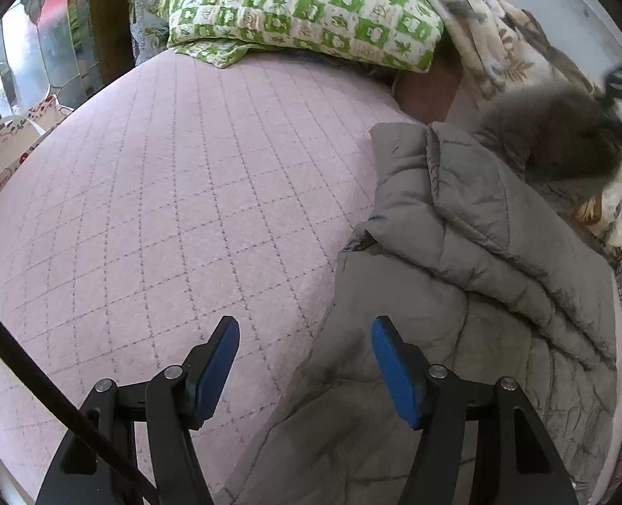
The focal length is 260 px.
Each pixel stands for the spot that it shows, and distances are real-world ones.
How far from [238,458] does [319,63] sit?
1.750ft

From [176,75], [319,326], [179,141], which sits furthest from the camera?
[176,75]

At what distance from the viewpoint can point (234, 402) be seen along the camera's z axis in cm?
13.3

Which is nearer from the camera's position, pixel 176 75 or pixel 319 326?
pixel 319 326

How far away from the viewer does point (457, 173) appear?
0.556 ft

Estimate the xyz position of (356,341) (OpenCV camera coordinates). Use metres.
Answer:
(0.025, 0.048, 0.132)

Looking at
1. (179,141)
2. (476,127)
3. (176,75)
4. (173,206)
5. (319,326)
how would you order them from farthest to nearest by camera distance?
(176,75)
(476,127)
(179,141)
(173,206)
(319,326)

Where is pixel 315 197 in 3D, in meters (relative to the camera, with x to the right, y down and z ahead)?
(0.004, -0.049, 0.226)

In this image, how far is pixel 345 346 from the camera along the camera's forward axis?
0.13 meters

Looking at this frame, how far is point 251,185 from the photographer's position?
0.723 feet

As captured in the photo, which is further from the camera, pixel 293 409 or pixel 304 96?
pixel 304 96

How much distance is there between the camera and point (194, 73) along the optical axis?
0.31 metres

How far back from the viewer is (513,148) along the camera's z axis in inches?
10.17

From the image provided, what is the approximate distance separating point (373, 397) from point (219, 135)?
279 mm

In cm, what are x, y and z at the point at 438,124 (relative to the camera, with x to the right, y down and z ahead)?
(12.4, -12.4, 20.5)

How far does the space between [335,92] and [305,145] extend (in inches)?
5.97

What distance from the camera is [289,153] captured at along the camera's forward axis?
0.824ft

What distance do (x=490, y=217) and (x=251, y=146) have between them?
0.23m

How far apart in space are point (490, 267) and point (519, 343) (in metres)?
0.08

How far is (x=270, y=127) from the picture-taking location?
10.58 inches

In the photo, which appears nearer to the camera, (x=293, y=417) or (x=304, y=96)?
(x=293, y=417)

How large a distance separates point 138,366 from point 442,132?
1.006ft

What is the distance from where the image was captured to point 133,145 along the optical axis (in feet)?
0.74
